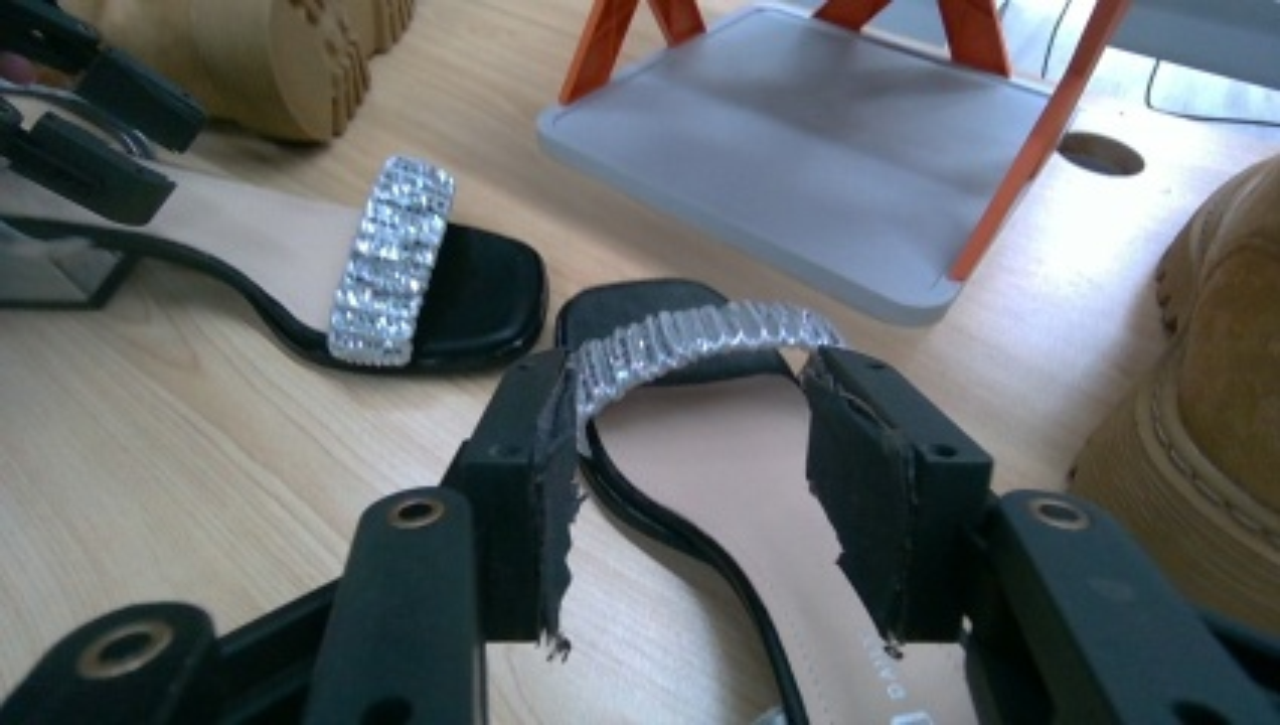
Jaw opening for the rhinestone strap, in cm?
3.0 centimeters
Give the depth of the rhinestone strap relative to the camera. Report lengths in cm.
24.4 centimeters
